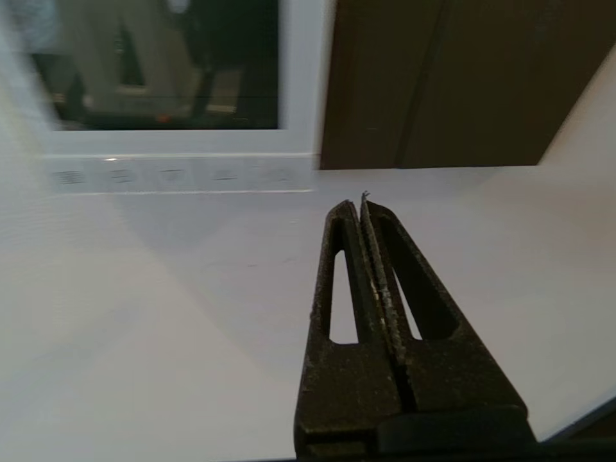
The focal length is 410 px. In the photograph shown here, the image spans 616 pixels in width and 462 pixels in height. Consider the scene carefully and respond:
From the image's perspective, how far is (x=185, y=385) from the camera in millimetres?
273

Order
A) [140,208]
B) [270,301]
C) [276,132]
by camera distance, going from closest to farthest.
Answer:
[276,132], [140,208], [270,301]

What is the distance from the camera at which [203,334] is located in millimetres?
232

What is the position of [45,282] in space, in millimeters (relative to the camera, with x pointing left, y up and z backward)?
(122, -24, -188)

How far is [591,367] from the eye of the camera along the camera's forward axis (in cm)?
32.6

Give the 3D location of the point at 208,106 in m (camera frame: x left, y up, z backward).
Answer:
(0.028, 0.034, -0.114)

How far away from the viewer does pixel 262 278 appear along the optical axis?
0.201m

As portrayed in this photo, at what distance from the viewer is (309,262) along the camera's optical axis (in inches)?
7.69

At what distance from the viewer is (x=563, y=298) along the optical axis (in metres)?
0.242

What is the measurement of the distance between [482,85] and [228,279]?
13.5cm

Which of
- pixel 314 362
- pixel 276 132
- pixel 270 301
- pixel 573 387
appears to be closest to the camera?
pixel 314 362

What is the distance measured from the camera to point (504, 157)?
14.7 centimetres

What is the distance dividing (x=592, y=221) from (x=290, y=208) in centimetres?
14.1

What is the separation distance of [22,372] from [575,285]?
32.8cm

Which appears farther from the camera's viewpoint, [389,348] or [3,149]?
[3,149]

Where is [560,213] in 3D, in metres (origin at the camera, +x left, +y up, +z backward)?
(-0.114, 0.008, -0.187)

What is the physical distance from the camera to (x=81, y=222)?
0.537 ft

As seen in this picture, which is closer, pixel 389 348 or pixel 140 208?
pixel 389 348

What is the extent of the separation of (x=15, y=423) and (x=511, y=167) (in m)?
0.359

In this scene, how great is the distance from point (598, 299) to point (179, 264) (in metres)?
0.240

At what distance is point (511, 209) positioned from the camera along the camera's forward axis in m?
0.182

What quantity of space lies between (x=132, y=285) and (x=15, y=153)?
79mm

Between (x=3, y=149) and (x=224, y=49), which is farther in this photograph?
(x=3, y=149)
